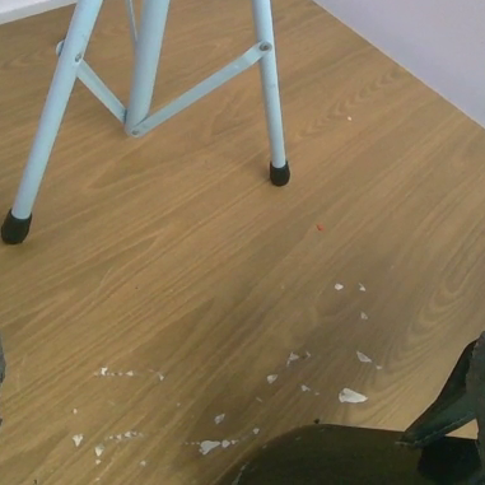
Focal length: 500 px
[request] Quick one: depth of the stand @ (136, 119)?
[A] 811mm
[B] 432mm
[reply] B
[request] Which direction, left or right, aligns the end effector with the stand @ (136, 119)?
[A] right
[B] left
[reply] B
